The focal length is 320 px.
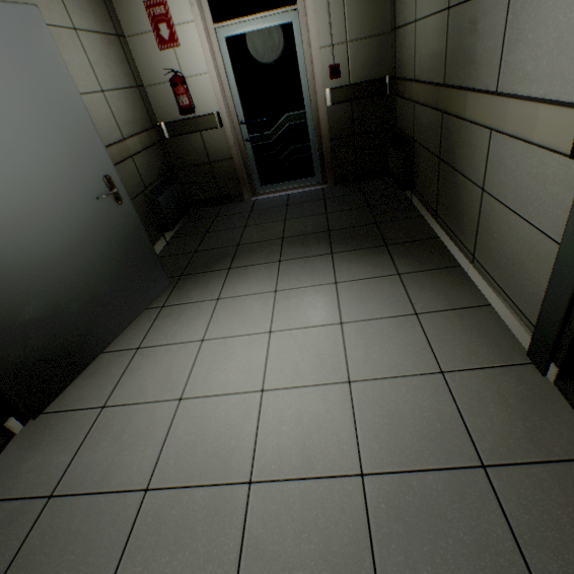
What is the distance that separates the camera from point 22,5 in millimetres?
1933

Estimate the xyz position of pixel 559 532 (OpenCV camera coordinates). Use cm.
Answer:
(95, 86, 109)

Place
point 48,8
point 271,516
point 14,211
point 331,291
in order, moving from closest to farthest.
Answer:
point 271,516, point 14,211, point 331,291, point 48,8

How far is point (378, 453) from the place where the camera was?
144 centimetres

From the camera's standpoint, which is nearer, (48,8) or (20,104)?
(20,104)

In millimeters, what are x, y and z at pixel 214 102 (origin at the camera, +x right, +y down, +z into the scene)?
(-909, -2330, 4169)

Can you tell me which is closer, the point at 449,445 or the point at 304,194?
the point at 449,445

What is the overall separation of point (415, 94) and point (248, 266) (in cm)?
221

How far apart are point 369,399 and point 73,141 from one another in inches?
97.2

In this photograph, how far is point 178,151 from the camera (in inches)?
178

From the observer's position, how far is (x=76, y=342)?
2.25 metres

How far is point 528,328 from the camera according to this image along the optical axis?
5.60 ft

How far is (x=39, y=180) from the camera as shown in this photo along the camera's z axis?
2.02 m

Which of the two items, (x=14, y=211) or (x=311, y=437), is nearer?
(x=311, y=437)

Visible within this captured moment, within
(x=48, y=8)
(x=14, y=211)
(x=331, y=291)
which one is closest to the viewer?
(x=14, y=211)

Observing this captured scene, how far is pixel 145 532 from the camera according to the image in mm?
1387

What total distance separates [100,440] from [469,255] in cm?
266

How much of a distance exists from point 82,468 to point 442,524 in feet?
5.63

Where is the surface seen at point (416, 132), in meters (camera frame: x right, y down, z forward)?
(1.31, -1.55, 3.22)

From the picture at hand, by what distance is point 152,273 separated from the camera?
2.88 metres

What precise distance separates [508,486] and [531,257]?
3.51 ft

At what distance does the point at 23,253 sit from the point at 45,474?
1.22 meters

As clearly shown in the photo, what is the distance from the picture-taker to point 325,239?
3.29m
